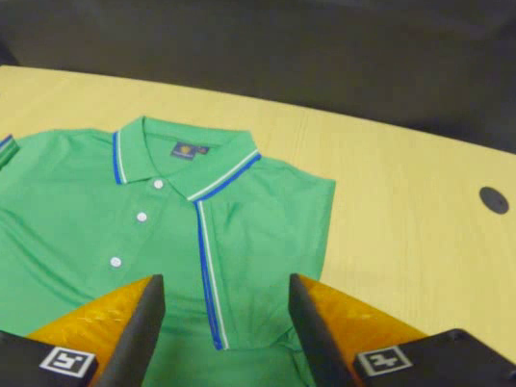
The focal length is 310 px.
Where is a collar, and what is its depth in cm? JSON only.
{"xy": [199, 180], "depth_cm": 32.1}
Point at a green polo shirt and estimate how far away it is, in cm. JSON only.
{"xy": [89, 209], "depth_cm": 27.2}
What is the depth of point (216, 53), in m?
0.45
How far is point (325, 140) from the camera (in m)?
0.40
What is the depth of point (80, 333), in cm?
8.3
